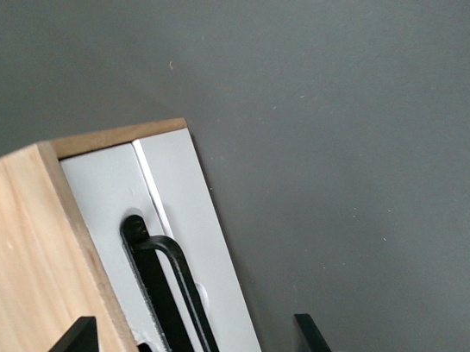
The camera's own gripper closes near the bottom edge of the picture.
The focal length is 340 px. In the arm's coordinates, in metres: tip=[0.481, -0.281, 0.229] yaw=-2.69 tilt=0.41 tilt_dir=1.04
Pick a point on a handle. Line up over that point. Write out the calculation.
Handle: at (176, 320)
Where the gripper would land: (280, 202)
Gap right in the image: about -0.058 m
Gap up in the image: about -0.063 m
Image right, in the arm's axes = (cos(yaw), sin(yaw)) = (cos(-2.69), sin(-2.69)) = (-0.900, -0.436)
Image up, in the arm's axes = (-sin(yaw), cos(yaw)) = (0.436, -0.900)
Move = gap right * image right + gap up * image up = -0.058 * (-0.900, -0.436) + (-0.063) * (0.436, -0.900) = (0.025, 0.082) m
New position = tip + move = (0.481, -0.281) + (0.025, 0.082) = (0.506, -0.199) m
Length of the move = sqrt(0.025^2 + 0.082^2) = 0.086 m
Lined up already (within 0.02 m)? 0.086 >= 0.02, so no
